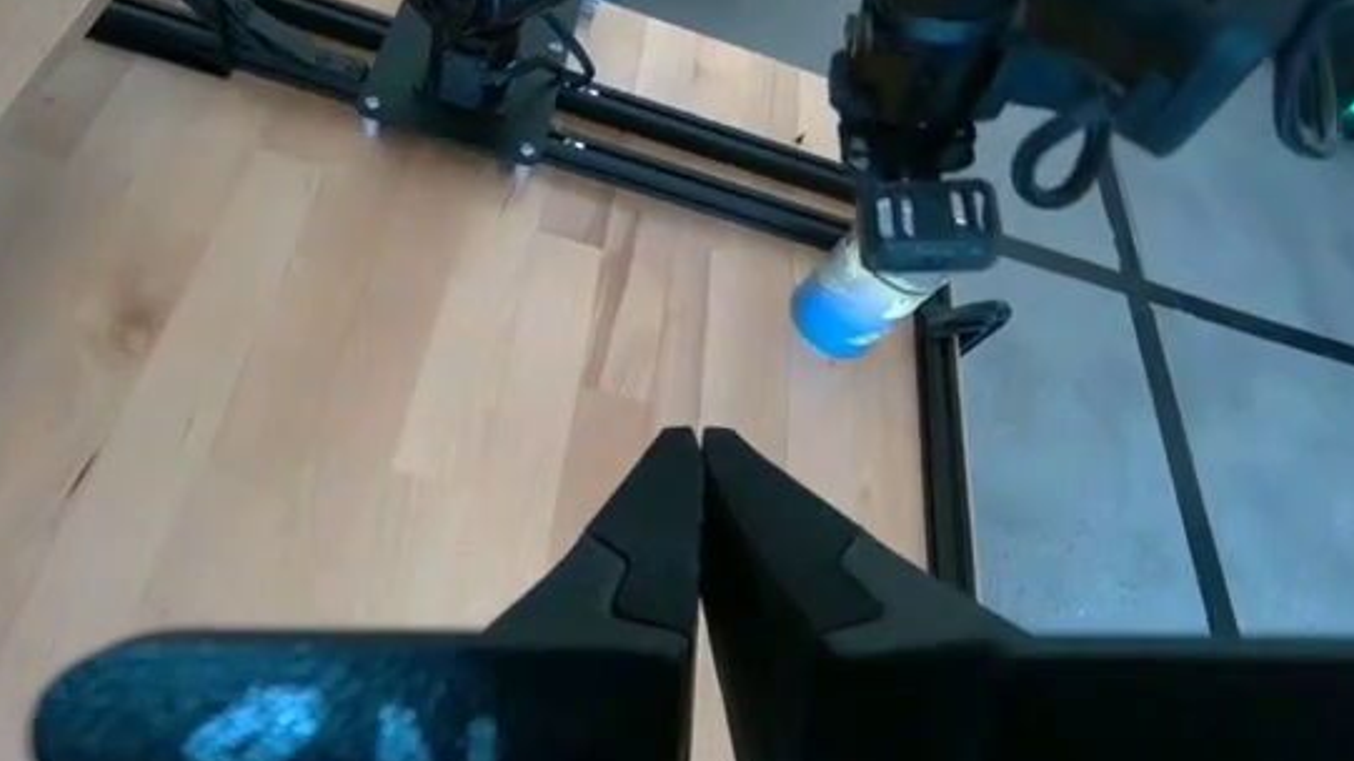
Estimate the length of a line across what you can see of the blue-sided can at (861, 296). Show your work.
Actual size ≈ 6.0 cm
Endpoints: (826, 260), (891, 326)
Apparent size = √((891 − 826)² + (326 − 260)²) = 93 px
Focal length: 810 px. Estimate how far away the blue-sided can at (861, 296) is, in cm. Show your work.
Distance from the camera = focal length × actual size / apparent size = 810 × 6.0 / 93 = 52.3 cm
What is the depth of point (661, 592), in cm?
6.4
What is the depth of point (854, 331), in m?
0.540
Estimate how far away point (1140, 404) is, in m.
1.836
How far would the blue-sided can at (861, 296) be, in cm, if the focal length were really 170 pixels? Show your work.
Distance from the camera = focal length × actual size / apparent size = 170 × 6.0 / 93 = 11.0 cm
